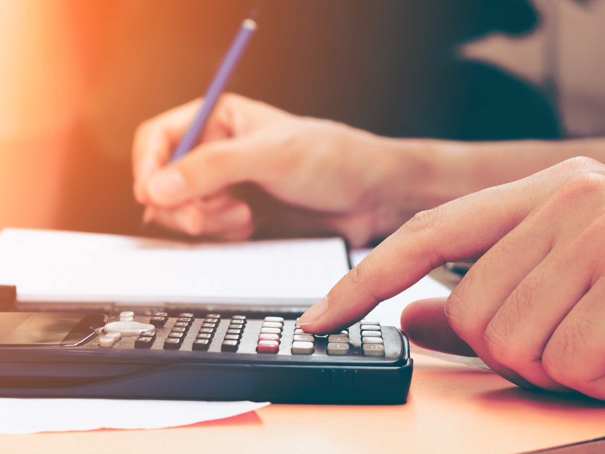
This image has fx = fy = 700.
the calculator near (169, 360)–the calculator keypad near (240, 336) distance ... 2.4 centimetres
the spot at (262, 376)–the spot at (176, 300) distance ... 8.3 centimetres
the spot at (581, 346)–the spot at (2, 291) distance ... 20.0 centimetres
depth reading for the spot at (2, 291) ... 27.0 centimetres
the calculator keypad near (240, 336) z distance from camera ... 20.8 centimetres
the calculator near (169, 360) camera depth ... 19.5 centimetres
